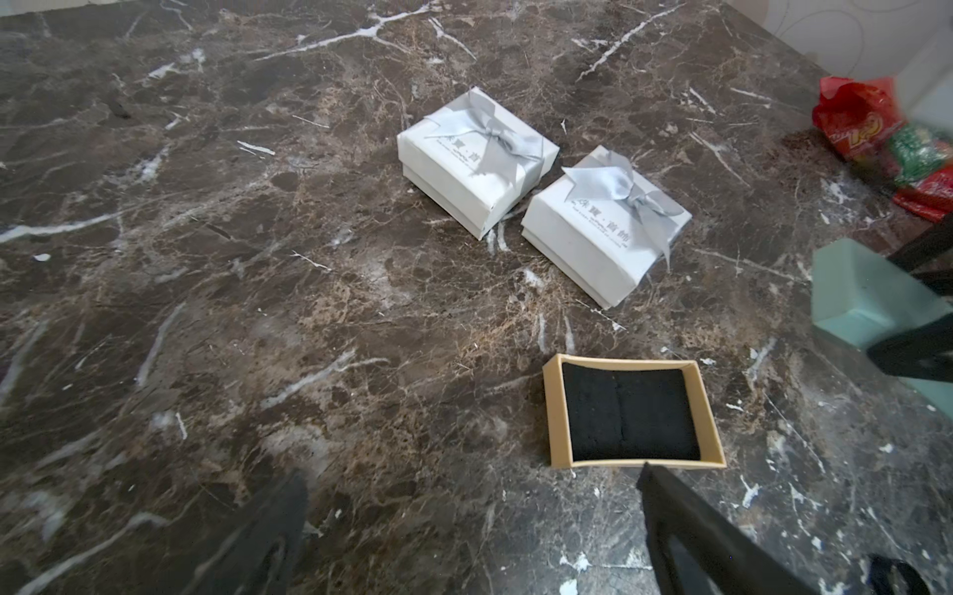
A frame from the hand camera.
Q: Let me know the depth of the box at (676, 414). Answer in mm. Reply in plain English.
A: Roughly 167 mm.
Q: Figure out whether the box at (676, 414) lies left or right of the hand. Reply in plain English.
A: right
